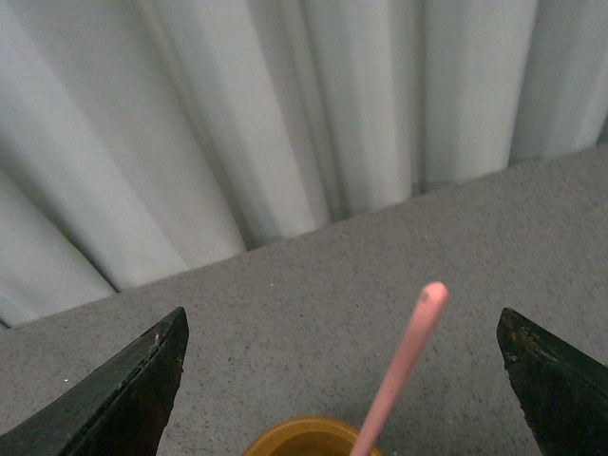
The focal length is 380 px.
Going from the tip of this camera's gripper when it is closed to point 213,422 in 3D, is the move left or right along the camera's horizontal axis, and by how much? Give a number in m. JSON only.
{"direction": "left", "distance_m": 0.087}

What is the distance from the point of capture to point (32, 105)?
0.31 meters

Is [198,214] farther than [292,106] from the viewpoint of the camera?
Yes

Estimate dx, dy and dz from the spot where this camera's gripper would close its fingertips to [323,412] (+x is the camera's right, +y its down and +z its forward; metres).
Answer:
(0.008, 0.128, 0.214)

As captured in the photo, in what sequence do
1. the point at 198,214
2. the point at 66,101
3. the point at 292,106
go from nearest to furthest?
the point at 66,101
the point at 292,106
the point at 198,214

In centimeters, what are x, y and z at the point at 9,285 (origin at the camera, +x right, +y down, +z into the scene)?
(-32.5, 5.8, 41.4)

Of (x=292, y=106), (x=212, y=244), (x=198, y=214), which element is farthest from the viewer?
(x=212, y=244)

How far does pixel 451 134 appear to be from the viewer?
1.510 ft

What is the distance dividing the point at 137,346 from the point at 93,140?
0.30m

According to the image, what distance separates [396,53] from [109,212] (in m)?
0.33

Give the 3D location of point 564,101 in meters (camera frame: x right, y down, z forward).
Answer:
(0.313, -0.158, 0.450)

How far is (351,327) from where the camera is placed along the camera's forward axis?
36.4 centimetres

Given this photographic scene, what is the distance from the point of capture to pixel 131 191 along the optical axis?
1.215 feet

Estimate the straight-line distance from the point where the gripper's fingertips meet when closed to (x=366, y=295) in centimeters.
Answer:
29.4

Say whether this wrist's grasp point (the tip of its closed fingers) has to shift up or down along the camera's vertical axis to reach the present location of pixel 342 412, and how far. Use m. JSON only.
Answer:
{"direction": "down", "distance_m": 0.126}

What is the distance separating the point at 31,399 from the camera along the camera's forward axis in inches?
15.22

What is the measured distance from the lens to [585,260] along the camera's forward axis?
0.36 meters

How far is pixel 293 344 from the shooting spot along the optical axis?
1.196ft

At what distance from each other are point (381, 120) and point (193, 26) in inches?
8.10

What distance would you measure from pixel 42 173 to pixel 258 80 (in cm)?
23.4

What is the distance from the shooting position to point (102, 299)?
1.520ft

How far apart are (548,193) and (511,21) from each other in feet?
0.62

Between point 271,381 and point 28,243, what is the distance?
0.29 metres

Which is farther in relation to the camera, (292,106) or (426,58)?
(426,58)

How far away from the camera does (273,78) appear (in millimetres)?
339

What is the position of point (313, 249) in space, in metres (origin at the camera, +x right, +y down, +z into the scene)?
(0.011, 0.020, 0.447)

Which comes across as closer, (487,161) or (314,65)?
(314,65)
